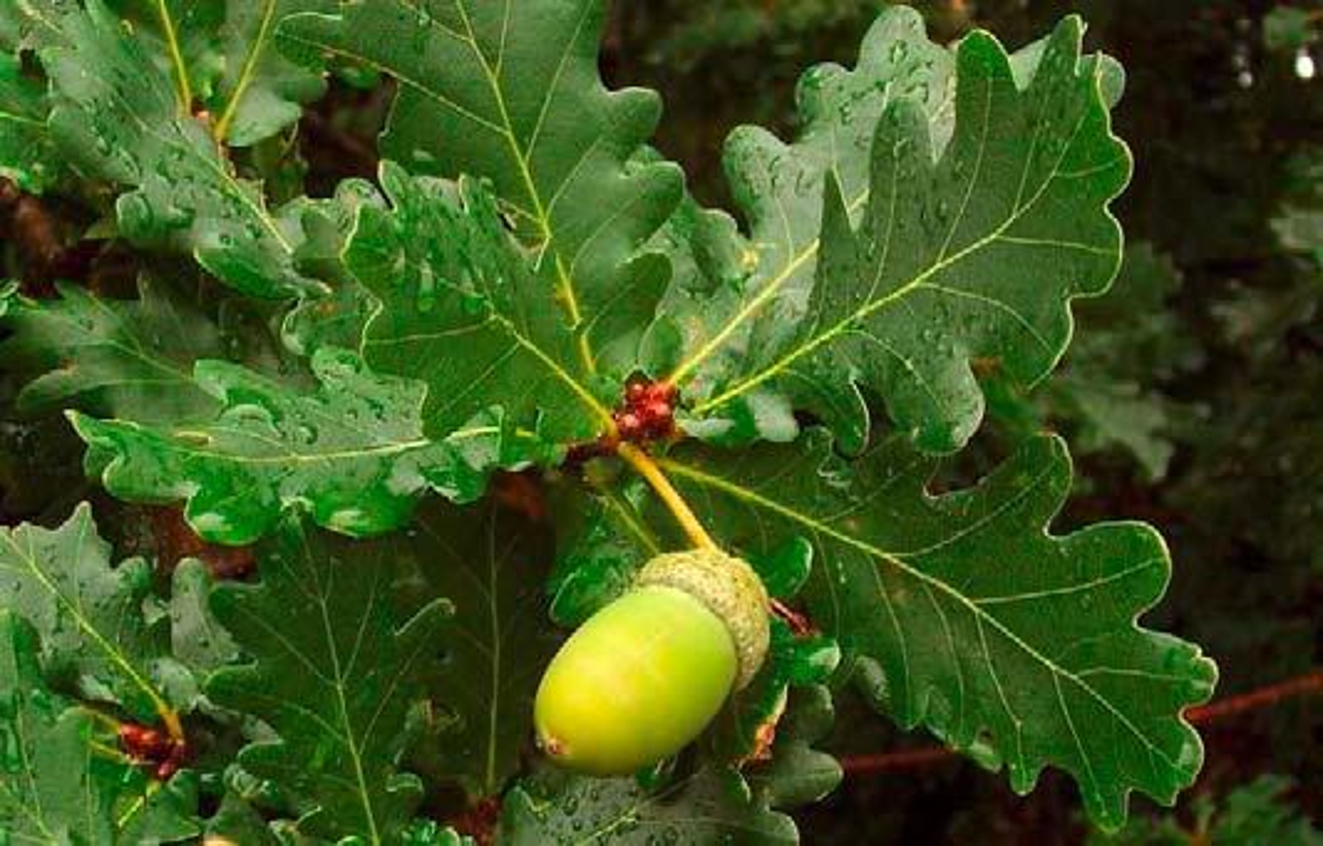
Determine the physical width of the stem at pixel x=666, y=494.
The stem at pixel x=666, y=494 is approximately 0.002m in width.
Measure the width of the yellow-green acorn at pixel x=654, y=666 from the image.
A gripper closing on the yellow-green acorn at pixel x=654, y=666 needs an opening of about 0.017m.
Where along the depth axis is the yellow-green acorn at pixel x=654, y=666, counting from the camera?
The estimated depth of the yellow-green acorn at pixel x=654, y=666 from the camera is 0.314m.
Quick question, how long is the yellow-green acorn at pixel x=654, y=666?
The length of the yellow-green acorn at pixel x=654, y=666 is about 0.030m.
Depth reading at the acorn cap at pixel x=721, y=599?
From the viewpoint of this photo, the acorn cap at pixel x=721, y=599 is 0.325m away.
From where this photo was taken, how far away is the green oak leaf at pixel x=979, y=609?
As far as I can tell, the green oak leaf at pixel x=979, y=609 is 0.346m from the camera.
